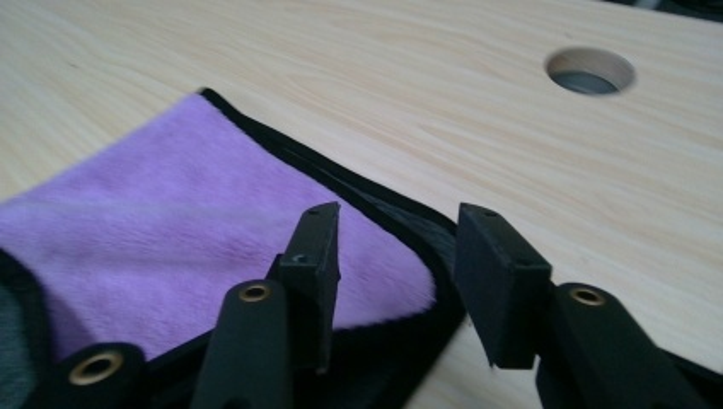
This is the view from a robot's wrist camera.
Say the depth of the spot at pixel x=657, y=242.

Somewhere near 155 mm.

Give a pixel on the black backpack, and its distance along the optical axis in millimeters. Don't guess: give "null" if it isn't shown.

null

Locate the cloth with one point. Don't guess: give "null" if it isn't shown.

x=196, y=212

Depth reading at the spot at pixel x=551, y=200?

The camera is 173 mm from the spot at pixel x=551, y=200.

